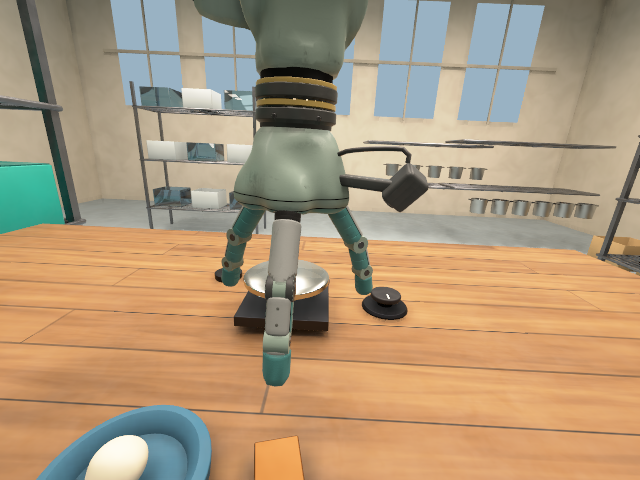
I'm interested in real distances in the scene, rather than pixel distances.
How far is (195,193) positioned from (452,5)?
5.195 m

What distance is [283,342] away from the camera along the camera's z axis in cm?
17.7

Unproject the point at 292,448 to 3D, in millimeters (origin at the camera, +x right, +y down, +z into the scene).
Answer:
(-30, 230, 314)

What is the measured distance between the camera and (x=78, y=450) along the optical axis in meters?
0.304

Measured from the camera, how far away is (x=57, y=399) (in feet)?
1.274

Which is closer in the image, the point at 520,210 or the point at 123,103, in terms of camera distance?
the point at 520,210

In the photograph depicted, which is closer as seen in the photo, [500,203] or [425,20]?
[500,203]

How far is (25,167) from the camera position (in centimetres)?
125.2

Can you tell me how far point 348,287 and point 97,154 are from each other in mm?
6884

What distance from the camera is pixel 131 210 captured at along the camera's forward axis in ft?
16.308

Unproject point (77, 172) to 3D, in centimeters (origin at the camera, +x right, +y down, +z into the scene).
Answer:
(-450.8, -125.5, 527.7)

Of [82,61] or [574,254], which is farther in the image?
[82,61]

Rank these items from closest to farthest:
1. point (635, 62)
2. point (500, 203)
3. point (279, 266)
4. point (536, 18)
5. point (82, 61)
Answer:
point (279, 266) < point (500, 203) < point (635, 62) < point (536, 18) < point (82, 61)

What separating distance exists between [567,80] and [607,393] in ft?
22.324

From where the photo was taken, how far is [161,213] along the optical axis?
485.6 centimetres

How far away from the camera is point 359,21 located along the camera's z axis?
186mm

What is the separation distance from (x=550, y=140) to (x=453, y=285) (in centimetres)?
637.1

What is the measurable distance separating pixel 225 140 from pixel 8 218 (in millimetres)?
4705

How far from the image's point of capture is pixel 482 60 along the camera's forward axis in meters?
4.962

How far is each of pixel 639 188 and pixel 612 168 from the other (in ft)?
1.818

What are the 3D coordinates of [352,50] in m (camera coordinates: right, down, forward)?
(0.569, -3.316, 4.967)

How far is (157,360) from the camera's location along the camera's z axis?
1.530ft

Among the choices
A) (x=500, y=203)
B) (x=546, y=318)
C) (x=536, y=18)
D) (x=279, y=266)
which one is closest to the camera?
(x=279, y=266)
